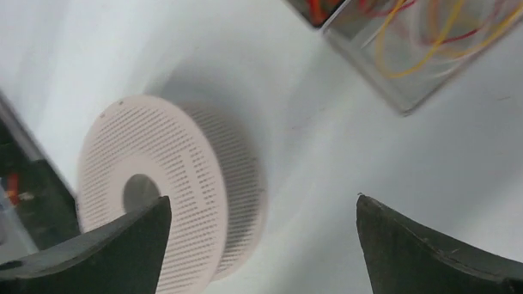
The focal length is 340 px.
[INFO] the white perforated spool at x=245, y=180 lateral offset from jaws: left: 1.7 centimeters
